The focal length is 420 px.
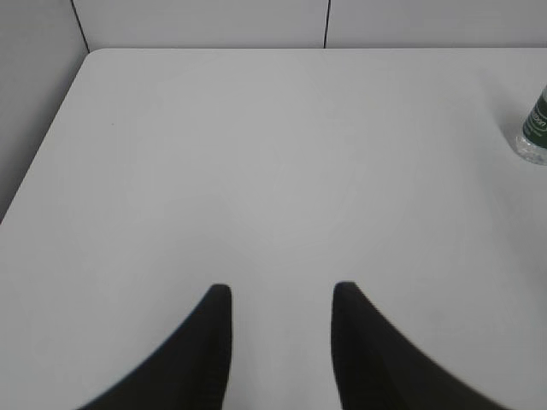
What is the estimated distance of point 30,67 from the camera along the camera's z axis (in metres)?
0.52

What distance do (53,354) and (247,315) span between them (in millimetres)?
157

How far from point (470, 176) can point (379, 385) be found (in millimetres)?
458

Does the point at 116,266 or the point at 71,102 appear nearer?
the point at 116,266

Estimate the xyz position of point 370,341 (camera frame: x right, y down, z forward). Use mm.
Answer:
(20, 31, 87)

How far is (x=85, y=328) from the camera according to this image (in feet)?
1.16

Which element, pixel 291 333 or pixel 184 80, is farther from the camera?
pixel 184 80

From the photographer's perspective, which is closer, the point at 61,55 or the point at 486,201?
the point at 486,201

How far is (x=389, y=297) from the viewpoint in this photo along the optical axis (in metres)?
0.38

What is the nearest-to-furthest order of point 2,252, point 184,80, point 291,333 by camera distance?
point 291,333 → point 2,252 → point 184,80

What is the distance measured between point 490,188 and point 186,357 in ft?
1.52

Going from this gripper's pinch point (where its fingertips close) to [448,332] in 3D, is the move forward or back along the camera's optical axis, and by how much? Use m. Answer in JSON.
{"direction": "forward", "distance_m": 0.233}

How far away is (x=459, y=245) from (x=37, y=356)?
1.265 feet

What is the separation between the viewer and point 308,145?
0.52 meters

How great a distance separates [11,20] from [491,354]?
23.31 inches

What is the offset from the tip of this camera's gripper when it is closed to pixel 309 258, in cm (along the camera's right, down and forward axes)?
(3.2, 3.0, 28.4)

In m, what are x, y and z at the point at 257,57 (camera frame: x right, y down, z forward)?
(-0.025, -0.210, 0.662)

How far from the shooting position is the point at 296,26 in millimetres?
661

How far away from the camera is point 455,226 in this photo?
431mm

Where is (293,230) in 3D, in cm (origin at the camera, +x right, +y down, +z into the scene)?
(2.0, 4.0, 42.7)

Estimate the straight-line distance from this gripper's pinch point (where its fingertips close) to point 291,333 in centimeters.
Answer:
24.7

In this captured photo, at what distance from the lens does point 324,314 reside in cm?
36.4

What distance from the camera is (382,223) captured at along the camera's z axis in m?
0.43

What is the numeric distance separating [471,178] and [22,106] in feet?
1.75

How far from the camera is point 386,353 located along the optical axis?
0.270 feet

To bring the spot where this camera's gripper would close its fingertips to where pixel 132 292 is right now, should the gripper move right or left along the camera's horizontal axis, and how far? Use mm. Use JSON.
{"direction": "left", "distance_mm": 129}

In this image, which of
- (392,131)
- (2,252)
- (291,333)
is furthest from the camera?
(392,131)
